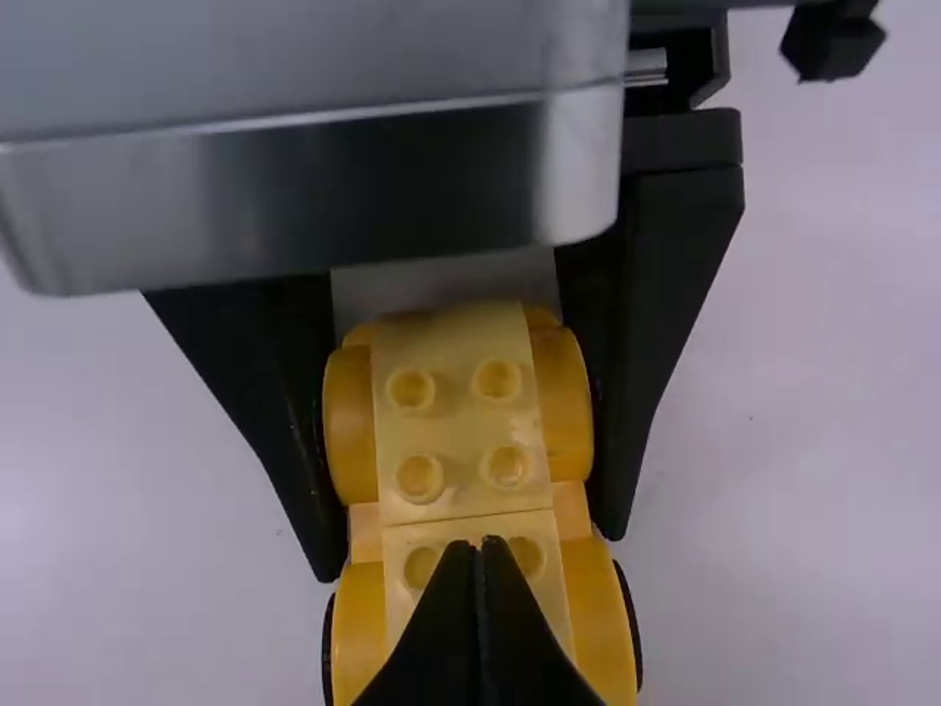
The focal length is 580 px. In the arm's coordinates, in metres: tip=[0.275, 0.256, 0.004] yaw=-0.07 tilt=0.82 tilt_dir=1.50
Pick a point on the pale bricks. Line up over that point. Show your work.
Pale bricks: at (458, 440)
Going straight down, the gripper lands at: (476, 573)
Error right in the image: about -0.003 m
Error up in the image: about 0.022 m
Image right, in the arm's axes = (cos(yaw), sin(yaw)) = (cos(-0.07), sin(-0.07)) = (0.998, -0.070)
Image up, in the arm's axes = (-sin(yaw), cos(yaw)) = (0.070, 0.998)
Move = error right * image right + error up * image up = -0.003 * (0.998, -0.070) + 0.022 * (0.070, 0.998) = (-0.001, 0.022) m
New position = tip + move = (0.275, 0.256) + (-0.001, 0.022) = (0.274, 0.278) m
Length of the move = sqrt((-0.001)^2 + 0.022^2) = 0.022 m
Lined up already (within 0.02 m)? 0.022 >= 0.02, so no
